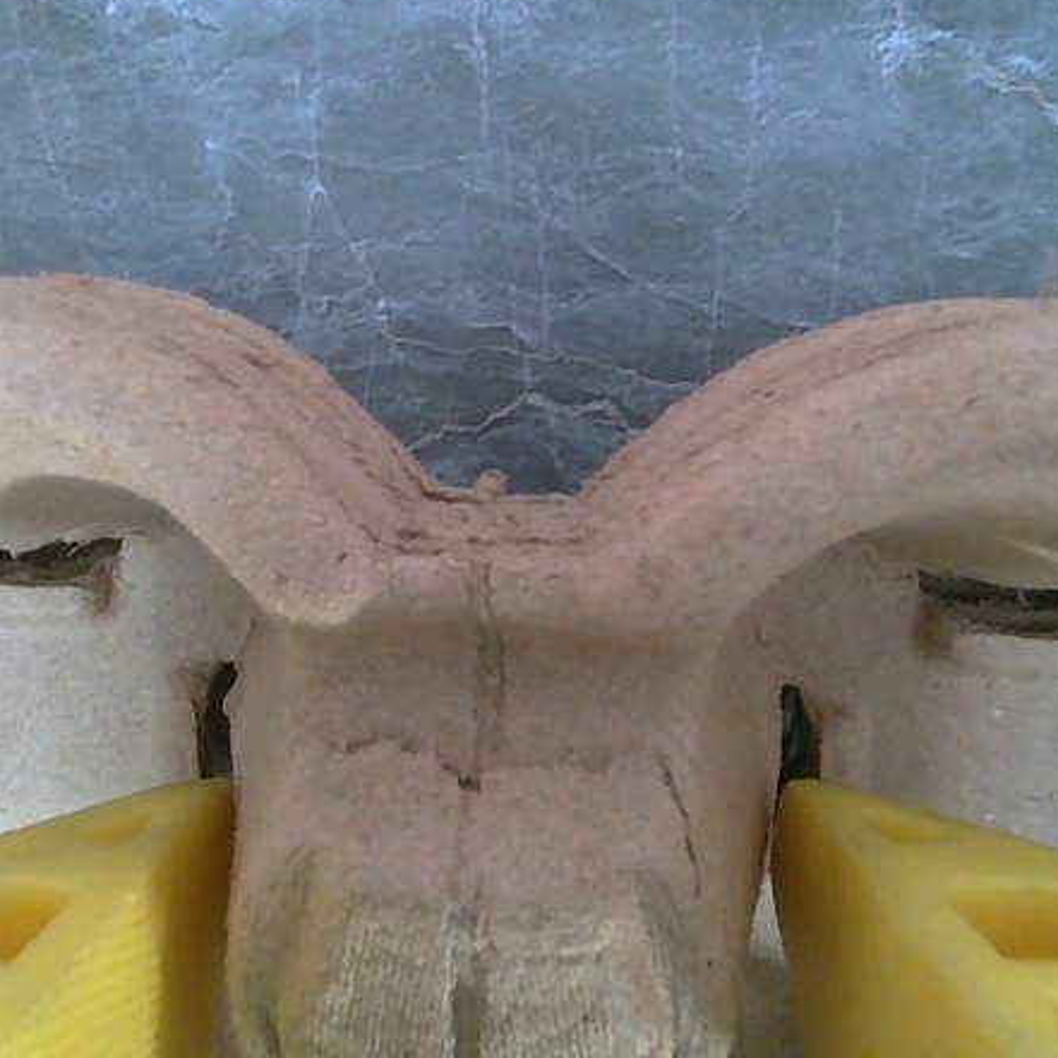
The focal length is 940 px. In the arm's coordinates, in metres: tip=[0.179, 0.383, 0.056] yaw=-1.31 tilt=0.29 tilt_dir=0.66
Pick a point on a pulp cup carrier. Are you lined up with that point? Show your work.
Pulp cup carrier: pixel (471, 699)
Where the gripper would land: (510, 827)
Error right in the image ≈ 0.000 m
Error up in the image ≈ 0.024 m
Image right, in the arm's axes = (cos(yaw), sin(yaw)) = (cos(-1.31), sin(-1.31)) = (0.258, -0.966)
Image up, in the arm's axes = (-sin(yaw), cos(yaw)) = (0.966, 0.258)
Move = error right · image right + error up · image up = 0.000 · (0.258, -0.966) + 0.024 · (0.966, 0.258) = (0.023, 0.006) m
New position = tip + move = (0.179, 0.383) + (0.023, 0.006) = (0.202, 0.389) m
Distance to move = √(0.023² + 0.006²) = 0.024 m
Lined up (within 0.02 m)? 0.024 ≥ 0.02, so no
